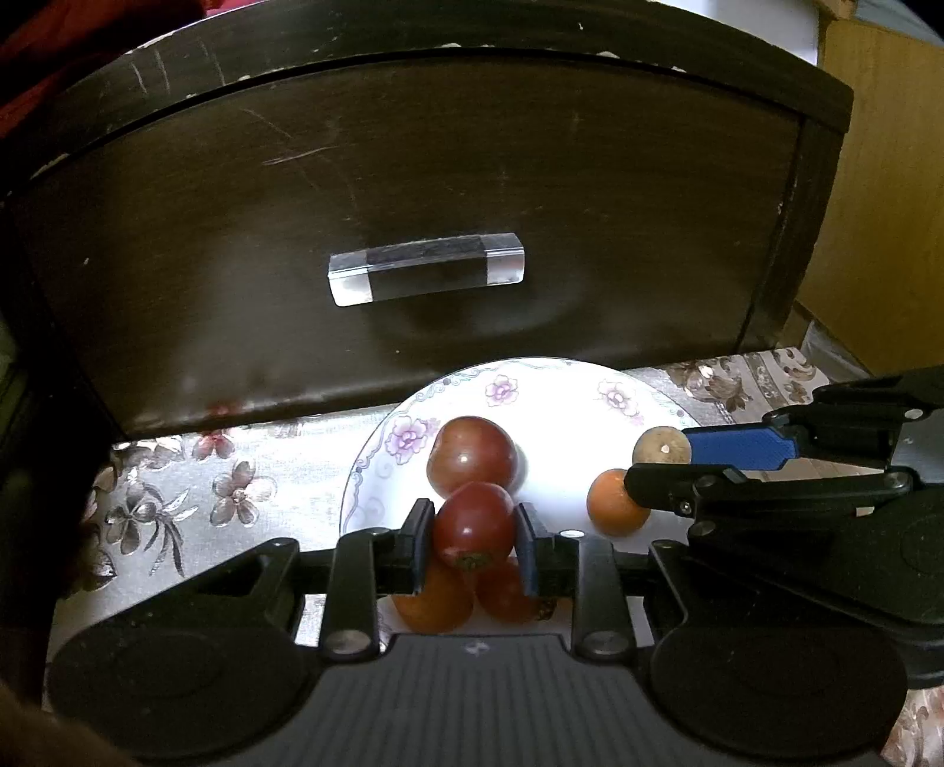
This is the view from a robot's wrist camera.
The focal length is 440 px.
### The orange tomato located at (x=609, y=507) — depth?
18.5 cm

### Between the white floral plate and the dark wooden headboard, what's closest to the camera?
The dark wooden headboard

